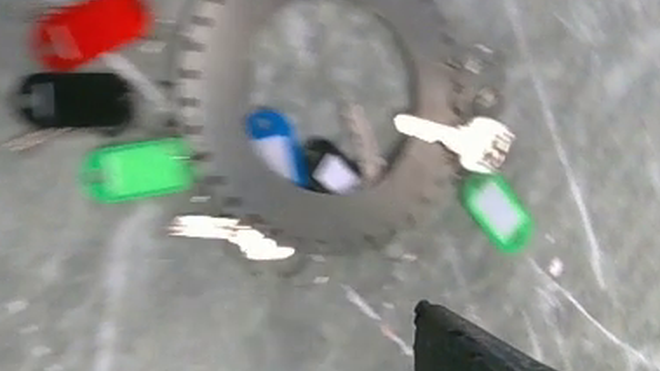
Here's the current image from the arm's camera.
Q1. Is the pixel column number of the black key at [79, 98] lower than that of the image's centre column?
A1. yes

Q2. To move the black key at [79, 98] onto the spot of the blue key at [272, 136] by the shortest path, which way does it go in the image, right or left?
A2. right

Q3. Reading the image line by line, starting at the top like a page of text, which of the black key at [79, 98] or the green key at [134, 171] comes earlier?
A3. the black key

